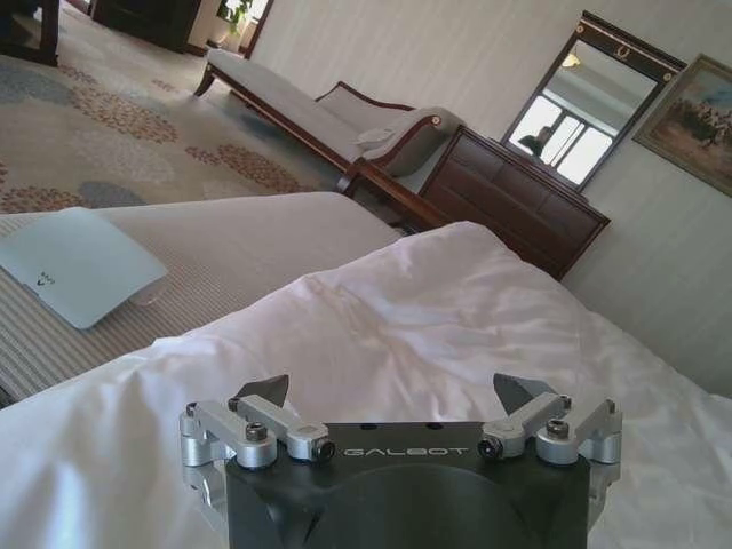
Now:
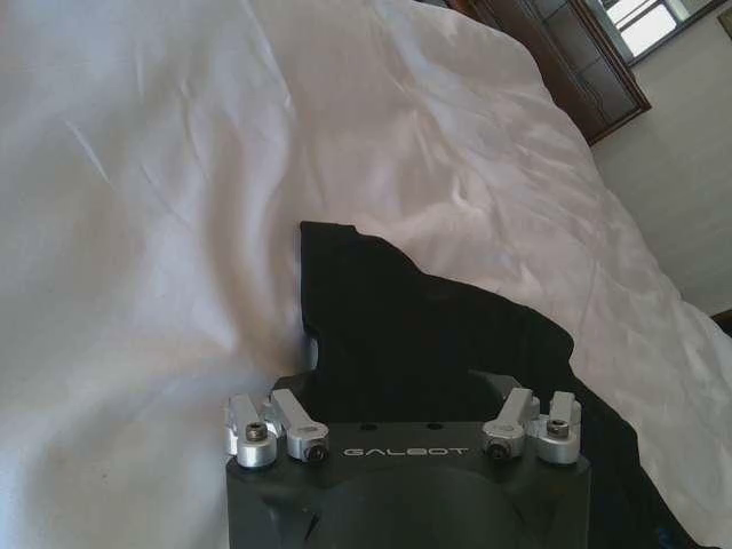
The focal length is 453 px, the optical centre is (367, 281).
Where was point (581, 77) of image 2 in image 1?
[540, 212]
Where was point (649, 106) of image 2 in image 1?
[608, 220]
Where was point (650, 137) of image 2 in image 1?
[623, 241]
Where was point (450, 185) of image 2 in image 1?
[429, 408]
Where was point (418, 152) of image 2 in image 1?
[397, 396]
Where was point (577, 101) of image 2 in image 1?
[545, 232]
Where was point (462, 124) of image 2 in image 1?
[432, 339]
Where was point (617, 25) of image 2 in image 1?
[553, 163]
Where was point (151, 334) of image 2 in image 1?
out of view
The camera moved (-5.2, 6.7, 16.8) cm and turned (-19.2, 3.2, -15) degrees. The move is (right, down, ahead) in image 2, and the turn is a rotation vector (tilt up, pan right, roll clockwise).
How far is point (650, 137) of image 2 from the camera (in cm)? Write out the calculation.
Match in image 1: (623, 241)
Lens distortion: small
Corrected for the turn = (623, 241) rotated by (19.2, -3.2, 15) degrees = (627, 153)
Parallax in x = 627 − 650 = -23 px
Pixels from centre = 627 − 367 = 260 px
Depth = (focal length × move right − pixels from centre × move ahead) / parallax = (453 × (-5.2) − 260 × 16.8) / (-23) = (-2355.6 − 4368) / (-23) = -6723.6 / (-23) = 292.3 cm
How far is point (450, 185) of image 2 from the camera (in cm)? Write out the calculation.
Match in image 1: (429, 408)
Lens distortion: small
Corrected for the turn = (429, 408) rotated by (19.2, -3.2, 15) degrees = (388, 262)
Parallax in y = 262 − 185 = 77 px
Pixels from centre = 262 − 281 = -19 px
Depth = (focal length × move down − pixels from centre × move ahead) / parallax = (453 × 6.7 − (-19) × 16.8) / 77 = (3035.1 − (-319.2)) / 77 = 3354.3 / 77 = 43.6 cm
